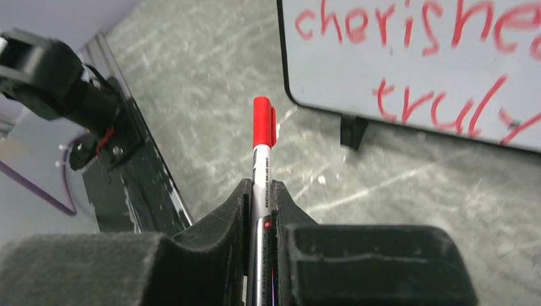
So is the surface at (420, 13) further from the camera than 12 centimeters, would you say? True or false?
True
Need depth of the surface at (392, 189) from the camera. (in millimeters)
Its depth is about 233 millimeters.
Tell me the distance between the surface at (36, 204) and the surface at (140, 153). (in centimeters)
About 22.1 centimeters, straight-line.
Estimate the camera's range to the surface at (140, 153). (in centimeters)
The depth is 38.6 centimeters.
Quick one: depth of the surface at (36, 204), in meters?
Around 0.442 meters.
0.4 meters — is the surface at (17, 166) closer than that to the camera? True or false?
False
